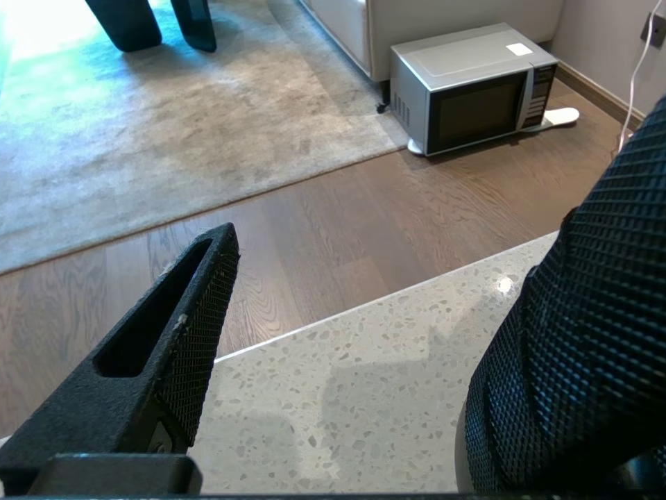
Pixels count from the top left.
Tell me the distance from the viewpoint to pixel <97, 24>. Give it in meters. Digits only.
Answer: 2.641
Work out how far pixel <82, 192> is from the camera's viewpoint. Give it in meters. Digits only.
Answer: 1.699
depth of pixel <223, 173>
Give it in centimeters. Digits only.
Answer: 168.2
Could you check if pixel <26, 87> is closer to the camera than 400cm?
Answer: Yes.
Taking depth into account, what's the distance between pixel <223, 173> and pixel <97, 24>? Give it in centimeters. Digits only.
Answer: 167.1
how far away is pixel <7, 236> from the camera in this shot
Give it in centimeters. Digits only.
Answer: 159.4
